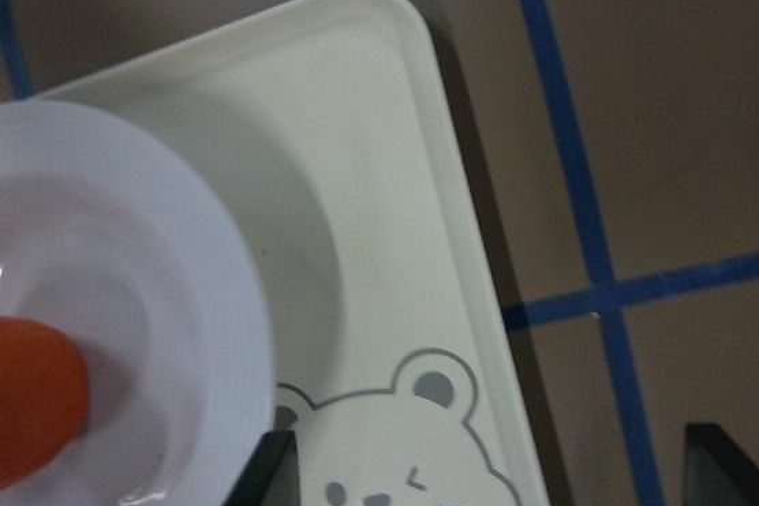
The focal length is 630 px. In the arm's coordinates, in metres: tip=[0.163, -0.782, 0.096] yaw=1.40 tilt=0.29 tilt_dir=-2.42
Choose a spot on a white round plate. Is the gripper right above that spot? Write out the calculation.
White round plate: pixel (126, 255)
Where the gripper would land: (524, 376)
Error right in the image ≈ -0.176 m
Error up in the image ≈ 0.051 m
Image right, in the arm's axes = (cos(yaw), sin(yaw)) = (cos(1.40), sin(1.40)) = (0.170, 0.985)
Image up, in the arm's axes = (-sin(yaw), cos(yaw)) = (-0.985, 0.170)
Move = error right × image right + error up × image up = -0.176 × (0.170, 0.985) + 0.051 × (-0.985, 0.170) = (-0.080, -0.165) m
Target = tip + move = (0.163, -0.782) + (-0.080, -0.165) = (0.083, -0.947) m
Distance to move = √((-0.080)² + (-0.165)²) = 0.183 m
Lined up (within 0.02 m)? 0.183 ≥ 0.02, so no
